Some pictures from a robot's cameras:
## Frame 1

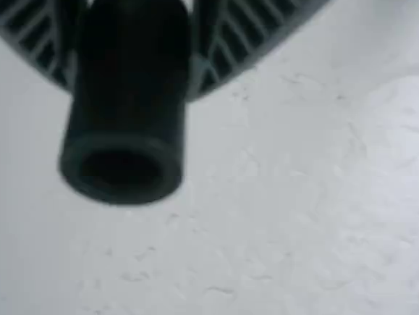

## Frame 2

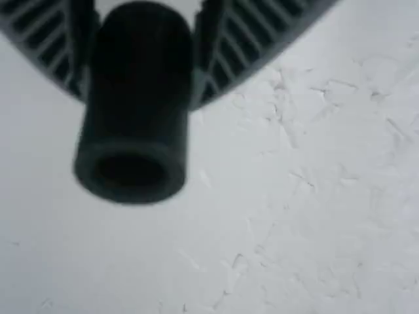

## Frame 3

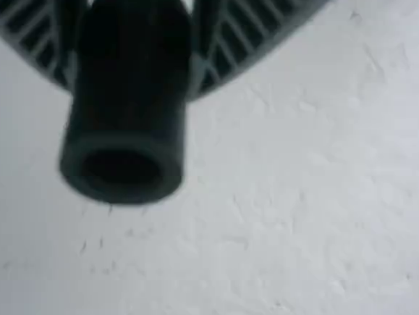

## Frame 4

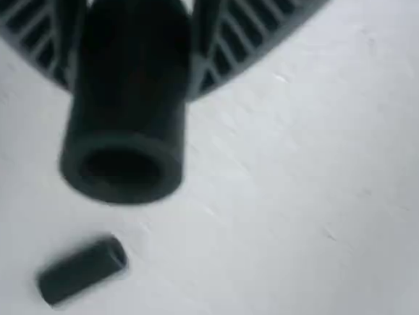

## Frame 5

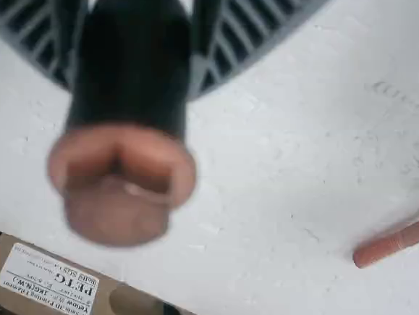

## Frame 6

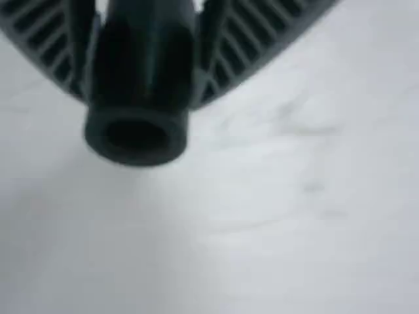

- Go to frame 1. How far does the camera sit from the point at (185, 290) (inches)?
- 11.1 inches.
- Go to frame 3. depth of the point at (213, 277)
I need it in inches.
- 9.5 inches.
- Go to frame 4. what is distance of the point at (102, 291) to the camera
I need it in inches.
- 9.8 inches.
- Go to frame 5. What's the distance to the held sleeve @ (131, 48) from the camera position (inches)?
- 4.0 inches.
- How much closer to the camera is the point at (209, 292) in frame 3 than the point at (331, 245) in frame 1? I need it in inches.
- 1.5 inches.
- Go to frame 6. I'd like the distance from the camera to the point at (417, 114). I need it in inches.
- 5.6 inches.
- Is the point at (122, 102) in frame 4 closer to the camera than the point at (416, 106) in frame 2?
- Yes.
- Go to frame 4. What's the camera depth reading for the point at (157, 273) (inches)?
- 9.8 inches.
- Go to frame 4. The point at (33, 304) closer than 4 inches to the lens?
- No.
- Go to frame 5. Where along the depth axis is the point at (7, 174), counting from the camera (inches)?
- 13.0 inches.
